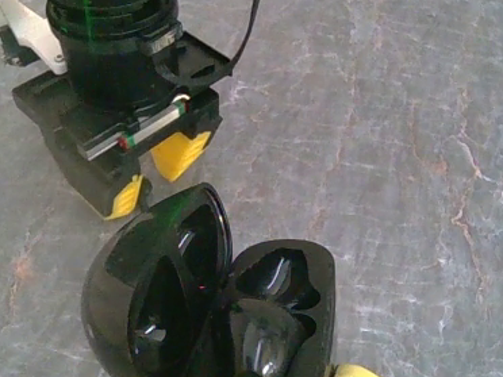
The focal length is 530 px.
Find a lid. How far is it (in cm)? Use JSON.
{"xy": [153, 283], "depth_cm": 7.9}
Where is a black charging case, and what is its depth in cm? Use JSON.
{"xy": [180, 316], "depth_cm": 8.3}
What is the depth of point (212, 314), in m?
0.09
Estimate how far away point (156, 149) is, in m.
0.34
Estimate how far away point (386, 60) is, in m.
0.45
